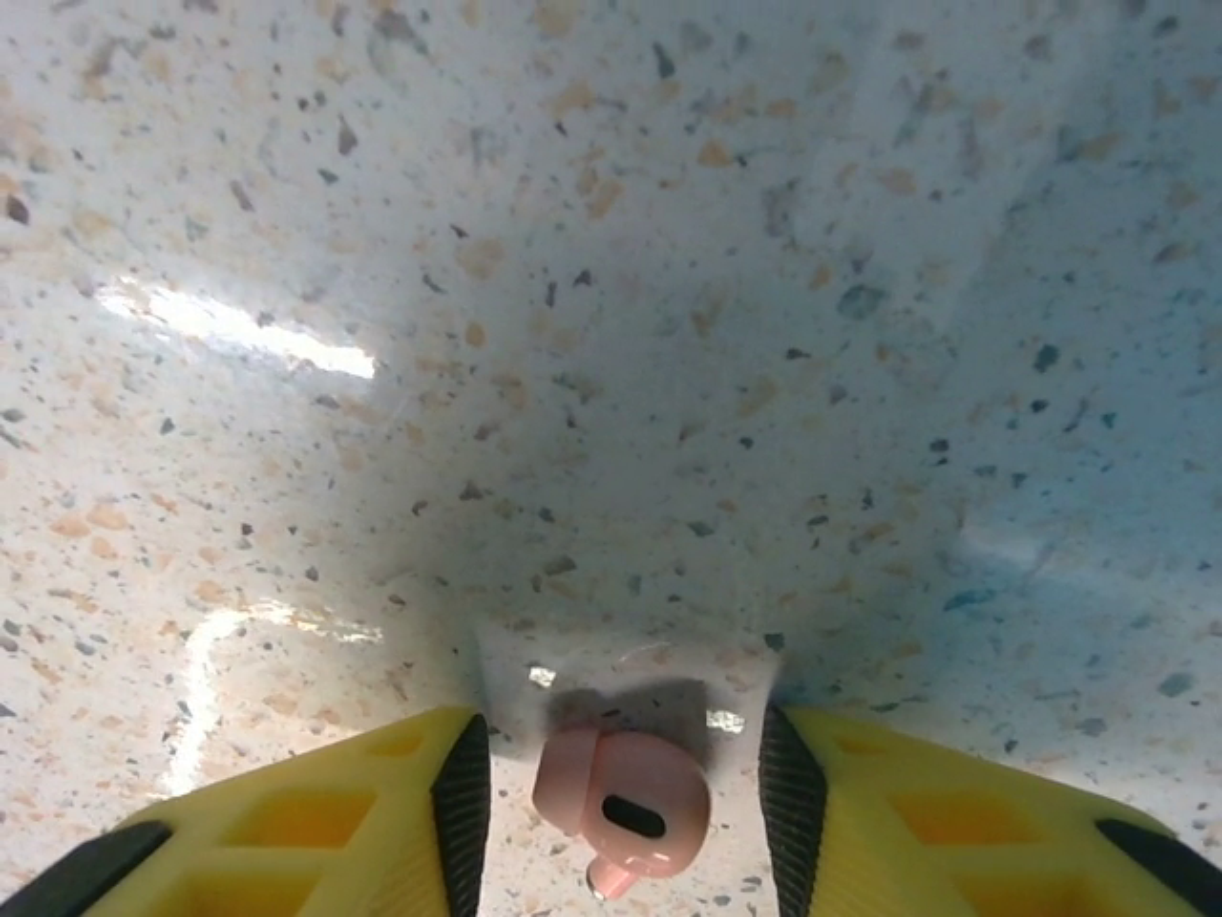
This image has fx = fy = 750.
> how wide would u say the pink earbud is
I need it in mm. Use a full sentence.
The real-world width of the pink earbud is close to 16 mm.
